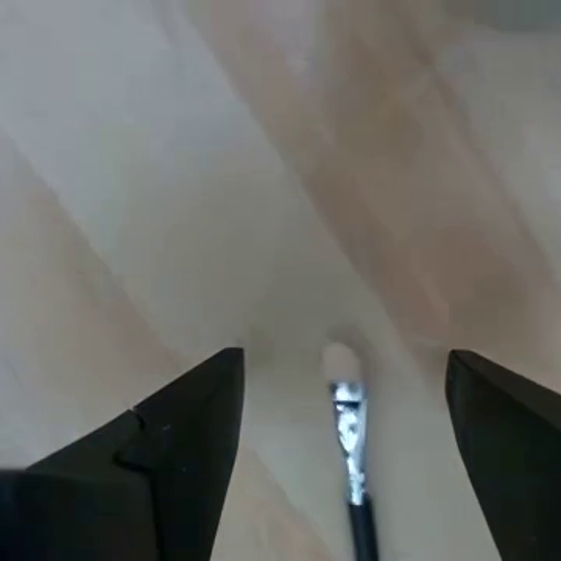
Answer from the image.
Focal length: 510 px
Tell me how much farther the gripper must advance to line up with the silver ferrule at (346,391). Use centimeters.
0.6 cm more.
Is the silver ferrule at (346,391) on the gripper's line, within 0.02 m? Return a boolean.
True
